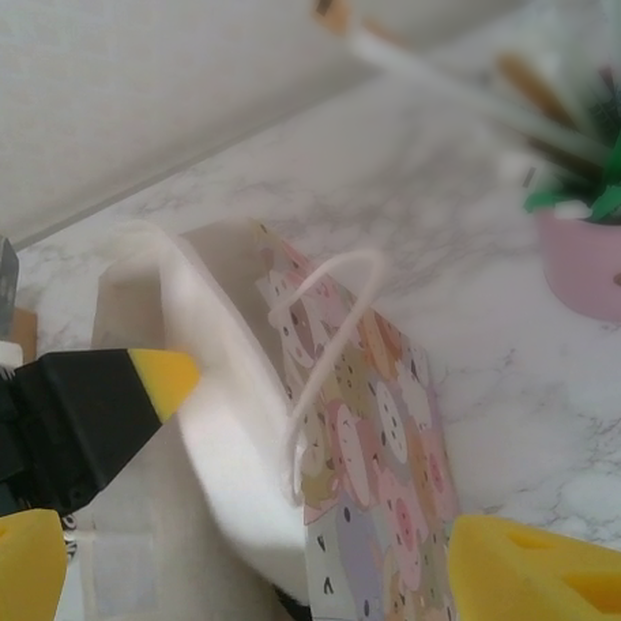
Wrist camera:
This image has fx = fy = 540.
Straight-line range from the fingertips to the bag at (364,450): 18 centimeters.
